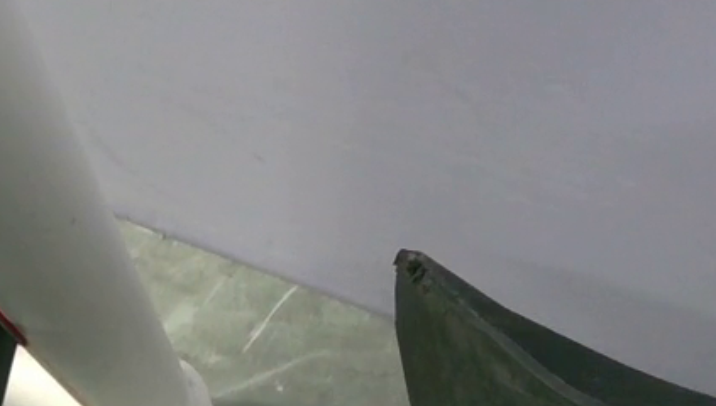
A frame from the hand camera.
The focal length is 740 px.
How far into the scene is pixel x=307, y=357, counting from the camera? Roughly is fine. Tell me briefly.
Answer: Roughly 26 cm from the viewpoint.
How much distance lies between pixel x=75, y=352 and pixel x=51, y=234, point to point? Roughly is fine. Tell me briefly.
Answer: 3 cm
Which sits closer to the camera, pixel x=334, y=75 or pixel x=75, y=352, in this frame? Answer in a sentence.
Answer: Pixel x=75, y=352 is in front.
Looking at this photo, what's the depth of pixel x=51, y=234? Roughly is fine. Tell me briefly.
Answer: 9 cm, roughly.
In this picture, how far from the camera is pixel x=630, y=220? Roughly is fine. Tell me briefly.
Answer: Around 19 cm.
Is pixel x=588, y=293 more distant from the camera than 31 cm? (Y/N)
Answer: N
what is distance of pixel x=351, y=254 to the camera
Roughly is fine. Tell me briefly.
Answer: 25 cm, roughly.
